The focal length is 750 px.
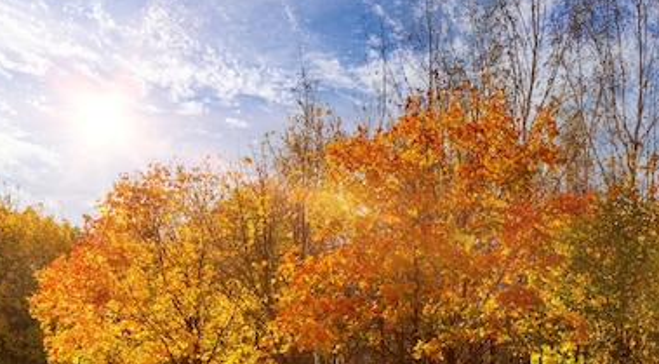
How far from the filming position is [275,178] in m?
32.8

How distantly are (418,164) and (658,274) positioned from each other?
8.34m

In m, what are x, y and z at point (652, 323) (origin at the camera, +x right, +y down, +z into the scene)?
(10.22, 4.44, 23.04)

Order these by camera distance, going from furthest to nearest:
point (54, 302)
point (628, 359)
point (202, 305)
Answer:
1. point (54, 302)
2. point (202, 305)
3. point (628, 359)

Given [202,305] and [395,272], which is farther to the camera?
[202,305]

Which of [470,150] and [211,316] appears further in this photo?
[211,316]

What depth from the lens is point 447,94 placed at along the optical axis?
103ft

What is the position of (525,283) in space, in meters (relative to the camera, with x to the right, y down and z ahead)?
(7.30, 3.74, 27.48)

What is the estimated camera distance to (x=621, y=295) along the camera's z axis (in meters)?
22.8

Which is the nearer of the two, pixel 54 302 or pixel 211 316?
pixel 211 316

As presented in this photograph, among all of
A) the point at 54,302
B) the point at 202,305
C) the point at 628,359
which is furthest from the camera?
the point at 54,302

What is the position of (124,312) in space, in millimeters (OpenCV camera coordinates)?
(-8086, 5174, 30235)

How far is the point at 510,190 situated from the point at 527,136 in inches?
177

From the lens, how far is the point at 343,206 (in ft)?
83.0

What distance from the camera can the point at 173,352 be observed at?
30255 mm

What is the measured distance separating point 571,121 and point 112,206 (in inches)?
824

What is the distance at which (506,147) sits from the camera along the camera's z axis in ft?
81.4

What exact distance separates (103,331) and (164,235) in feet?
18.5

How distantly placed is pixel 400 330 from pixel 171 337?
894cm

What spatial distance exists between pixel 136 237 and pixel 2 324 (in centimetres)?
3229

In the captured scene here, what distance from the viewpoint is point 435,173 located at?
25.9 m

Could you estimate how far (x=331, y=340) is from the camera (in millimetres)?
25043

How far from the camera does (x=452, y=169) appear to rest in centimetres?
2600
